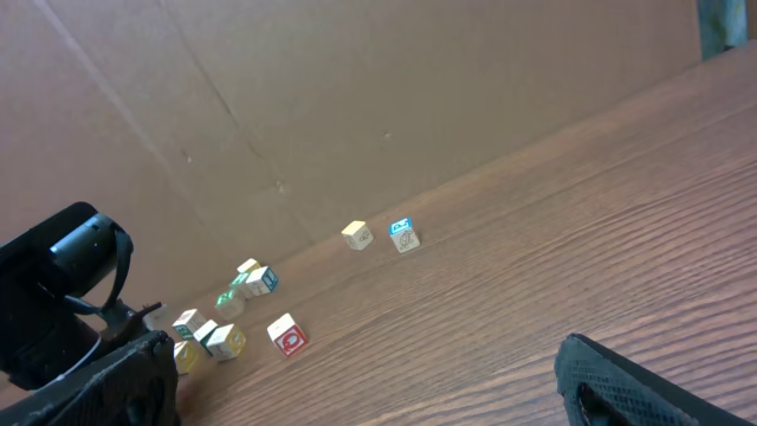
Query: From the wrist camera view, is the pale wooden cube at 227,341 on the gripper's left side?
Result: yes
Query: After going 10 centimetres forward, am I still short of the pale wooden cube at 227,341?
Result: yes
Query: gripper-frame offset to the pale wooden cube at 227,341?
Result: 18.3 centimetres left, 26.8 centimetres down and 28.6 centimetres forward
